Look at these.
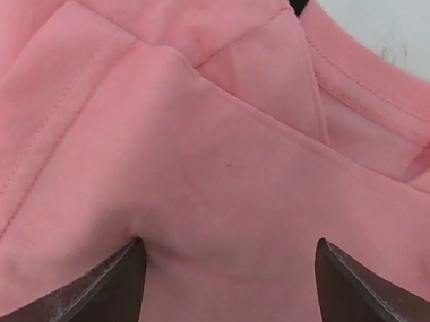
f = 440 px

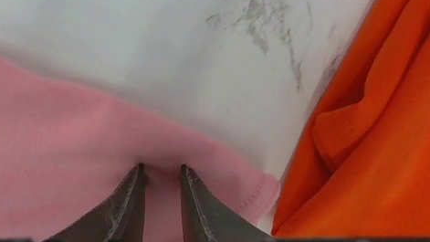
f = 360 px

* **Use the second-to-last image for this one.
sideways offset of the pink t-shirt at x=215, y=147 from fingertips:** left: 0.4 cm
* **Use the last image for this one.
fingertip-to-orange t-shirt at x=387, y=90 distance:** 10.6 cm
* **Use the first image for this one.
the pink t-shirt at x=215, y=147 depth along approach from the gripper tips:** 2.6 cm
